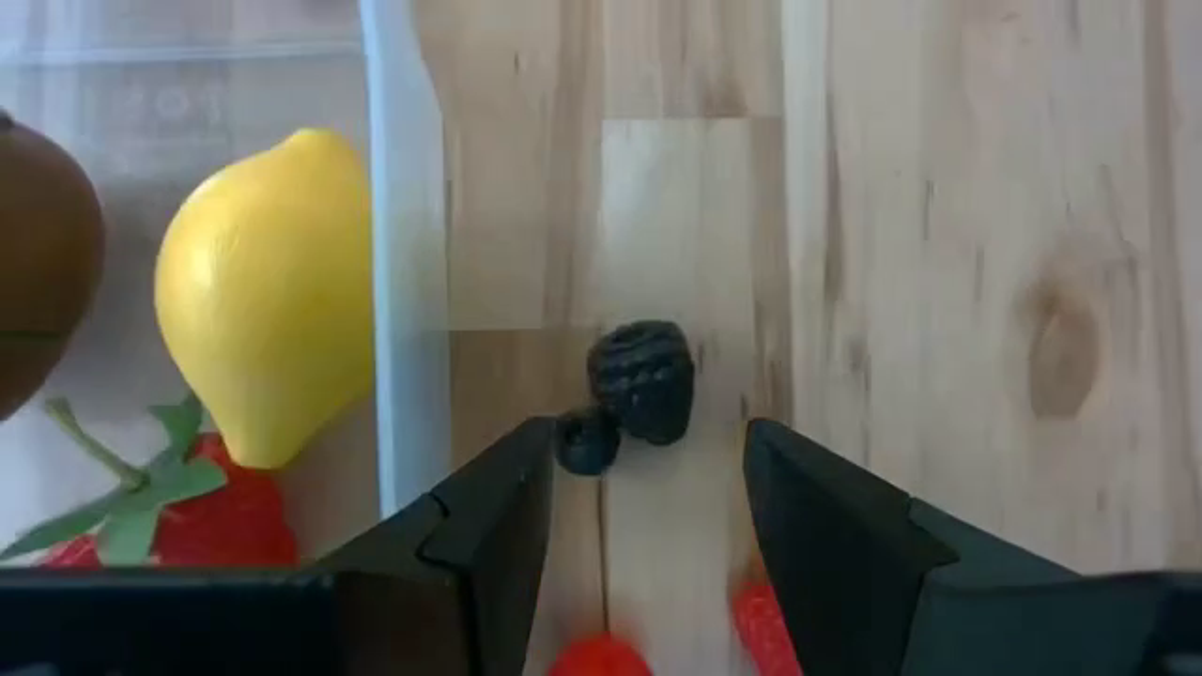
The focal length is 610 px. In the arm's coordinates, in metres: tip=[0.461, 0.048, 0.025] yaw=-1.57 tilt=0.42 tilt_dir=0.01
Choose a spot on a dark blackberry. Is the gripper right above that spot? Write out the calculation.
Dark blackberry: at (641, 378)
Going straight down, the gripper lands at: (655, 442)
Error right in the picture ≈ -0.003 m
Error up in the picture ≈ 0.013 m
Picture right, in the arm's axes = (cos(yaw), sin(yaw)) = (cos(-1.57), sin(-1.57)) = (0.001, -1.000)
Picture up, in the arm's axes = (-sin(yaw), cos(yaw)) = (1.000, 0.001)
Move = error right × picture right + error up × picture up = -0.003 × (0.001, -1.000) + 0.013 × (1.000, 0.001) = (0.013, 0.003) m
Target = tip + move = (0.461, 0.048) + (0.013, 0.003) = (0.474, 0.051) m
Distance to move = √(0.013² + 0.003²) = 0.013 m
Lined up (within 0.02 m)? 0.013 < 0.02, so yes
